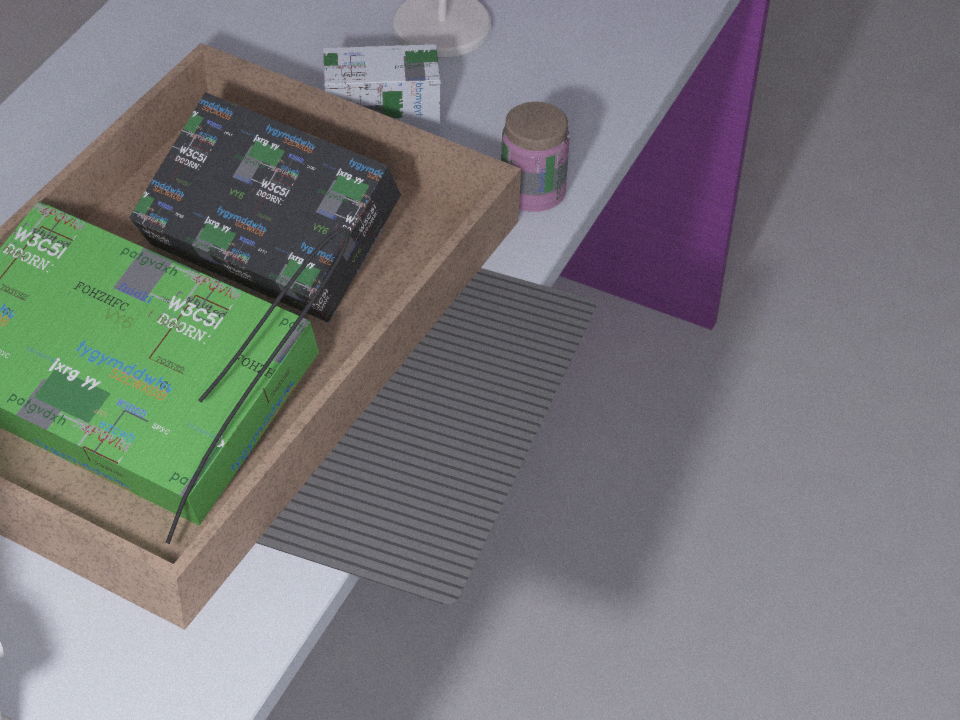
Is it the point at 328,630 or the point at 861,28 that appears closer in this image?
the point at 328,630

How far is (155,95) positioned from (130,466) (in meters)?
0.49

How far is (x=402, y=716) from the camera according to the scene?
2.38 meters

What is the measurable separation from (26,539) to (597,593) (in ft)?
3.33

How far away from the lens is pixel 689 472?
2.66m

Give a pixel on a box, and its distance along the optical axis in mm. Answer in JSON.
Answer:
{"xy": [265, 204], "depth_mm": 1874}

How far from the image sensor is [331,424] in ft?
5.75

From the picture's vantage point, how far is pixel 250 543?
5.553 ft

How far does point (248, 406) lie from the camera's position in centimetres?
171.1

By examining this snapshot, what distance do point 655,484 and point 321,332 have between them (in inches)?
34.97

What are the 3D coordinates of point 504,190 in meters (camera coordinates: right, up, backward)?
(0.025, 0.172, -1.922)

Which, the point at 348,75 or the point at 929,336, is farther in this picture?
the point at 929,336

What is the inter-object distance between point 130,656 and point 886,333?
5.121ft

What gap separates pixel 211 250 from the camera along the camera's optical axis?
1.87 m

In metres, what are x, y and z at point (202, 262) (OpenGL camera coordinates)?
(-0.281, 0.099, -1.915)

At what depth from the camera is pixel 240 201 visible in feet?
6.17

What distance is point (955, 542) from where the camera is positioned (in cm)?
258.6

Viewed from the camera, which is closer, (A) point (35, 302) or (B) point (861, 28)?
(A) point (35, 302)
